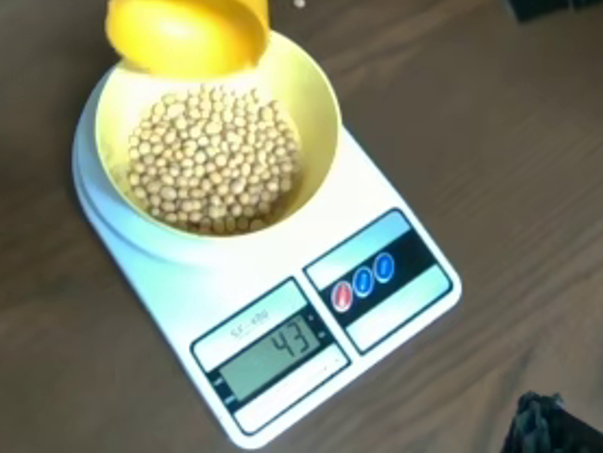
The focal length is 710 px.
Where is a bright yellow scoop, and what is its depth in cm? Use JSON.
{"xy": [188, 3], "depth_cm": 27.8}
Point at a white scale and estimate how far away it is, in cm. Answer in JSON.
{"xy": [279, 319], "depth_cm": 37.4}
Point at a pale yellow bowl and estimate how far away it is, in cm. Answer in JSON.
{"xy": [290, 79], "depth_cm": 37.3}
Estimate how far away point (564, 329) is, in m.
0.40
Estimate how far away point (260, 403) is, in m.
0.36
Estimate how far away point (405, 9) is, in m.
0.48
